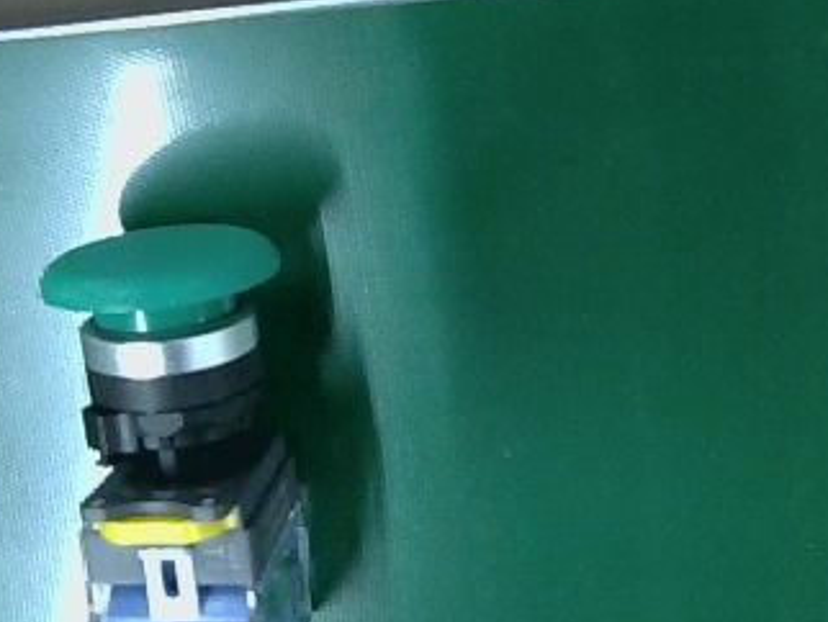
Physically, the green button is about 0.04 m in length.
